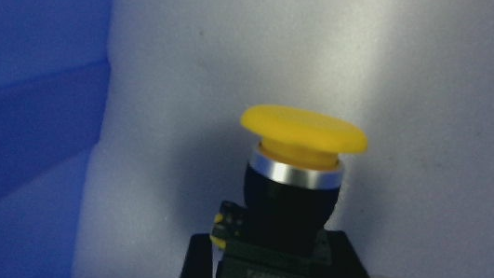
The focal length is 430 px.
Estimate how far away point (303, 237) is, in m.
0.13
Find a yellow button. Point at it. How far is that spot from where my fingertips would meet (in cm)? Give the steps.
Where the fingertips would meet: at (267, 258), depth ≈ 16.0 cm
Yellow button: at (302, 139), depth ≈ 12.8 cm
Forward = object depth - fingertip depth = 12.8 - 16.0 = -3.2 cm
Right of the fingertips ≈ 0.8 cm
Down from the fingertips ≈ -4.7 cm
Straight-line distance = √(forward² + right² + down²) = √((-3.2)² + 0.8² + (-4.7)²) = 5.7 cm
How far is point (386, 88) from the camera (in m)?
0.17
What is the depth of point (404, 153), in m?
0.18
